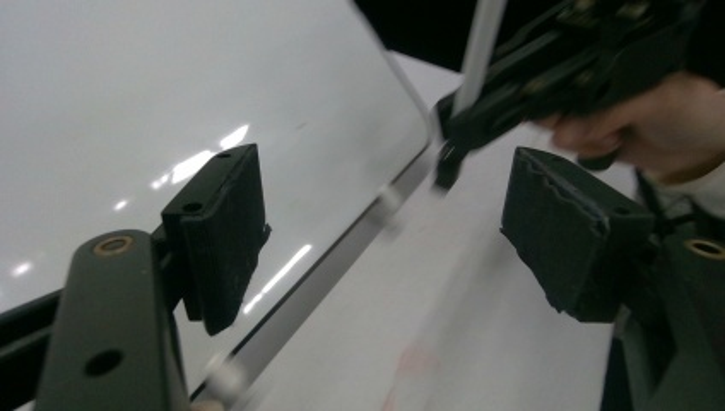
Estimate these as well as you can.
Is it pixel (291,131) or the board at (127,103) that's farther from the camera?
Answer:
It's pixel (291,131).
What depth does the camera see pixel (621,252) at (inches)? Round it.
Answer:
Roughly 3 inches from the viewpoint.
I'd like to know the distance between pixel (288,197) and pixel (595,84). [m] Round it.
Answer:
Estimated: 0.19 meters.
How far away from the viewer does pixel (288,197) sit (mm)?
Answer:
I'd estimate 249 millimeters.
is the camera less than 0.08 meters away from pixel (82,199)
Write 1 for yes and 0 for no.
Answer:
0
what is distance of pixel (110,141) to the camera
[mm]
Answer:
Maybe 195 millimeters.
